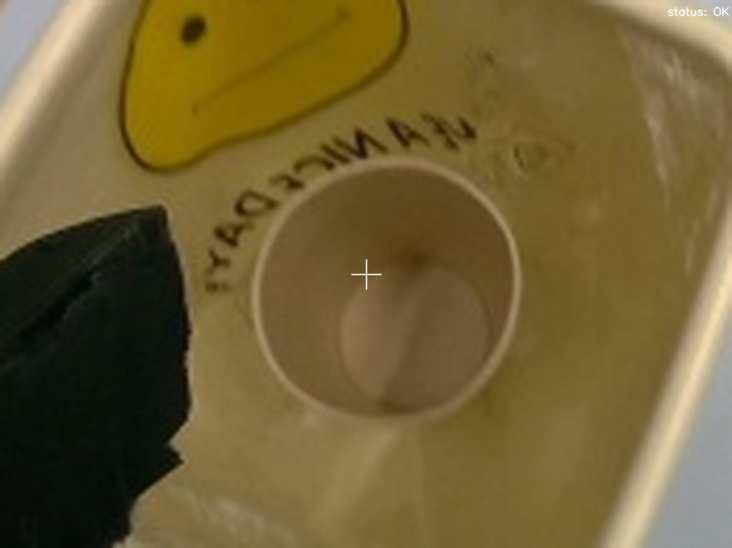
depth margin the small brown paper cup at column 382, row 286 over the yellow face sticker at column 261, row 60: 7 centimetres
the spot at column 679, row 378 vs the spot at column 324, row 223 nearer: the spot at column 679, row 378
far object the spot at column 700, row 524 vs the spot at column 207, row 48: the spot at column 700, row 524
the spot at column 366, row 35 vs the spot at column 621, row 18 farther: the spot at column 366, row 35
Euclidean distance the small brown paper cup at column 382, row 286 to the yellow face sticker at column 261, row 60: 10 centimetres
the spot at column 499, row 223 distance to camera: 25 centimetres
